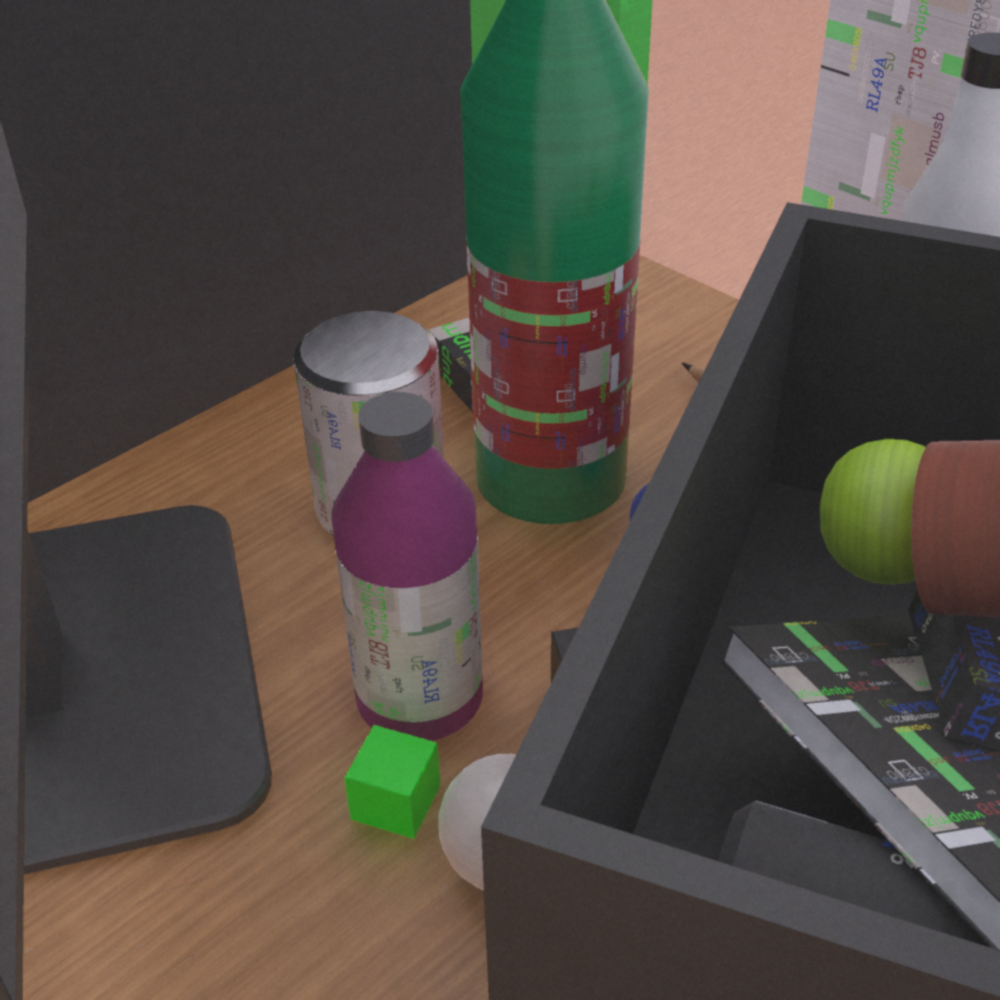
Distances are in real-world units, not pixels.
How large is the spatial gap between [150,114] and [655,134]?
7.698ft

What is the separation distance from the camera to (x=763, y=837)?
0.477m

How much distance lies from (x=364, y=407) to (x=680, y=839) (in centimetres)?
23.0

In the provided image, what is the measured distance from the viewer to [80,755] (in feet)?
1.961

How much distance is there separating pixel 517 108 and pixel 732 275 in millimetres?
2021

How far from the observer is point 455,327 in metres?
0.833

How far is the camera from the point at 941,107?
1104 mm

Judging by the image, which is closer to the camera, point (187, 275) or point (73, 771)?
point (73, 771)

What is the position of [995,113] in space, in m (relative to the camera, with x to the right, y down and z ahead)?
(0.248, -0.194, 0.656)

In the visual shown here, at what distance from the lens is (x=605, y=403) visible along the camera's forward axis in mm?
686

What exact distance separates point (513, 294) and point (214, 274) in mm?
353

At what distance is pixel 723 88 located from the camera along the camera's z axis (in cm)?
320.7

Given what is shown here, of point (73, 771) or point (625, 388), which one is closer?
point (73, 771)

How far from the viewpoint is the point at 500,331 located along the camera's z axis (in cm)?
65.7

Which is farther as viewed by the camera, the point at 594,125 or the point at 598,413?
the point at 598,413

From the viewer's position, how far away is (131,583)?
0.684m

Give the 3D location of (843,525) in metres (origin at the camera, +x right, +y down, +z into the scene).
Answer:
(0.142, 0.011, 0.540)

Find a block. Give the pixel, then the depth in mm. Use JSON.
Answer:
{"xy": [393, 781], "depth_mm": 558}
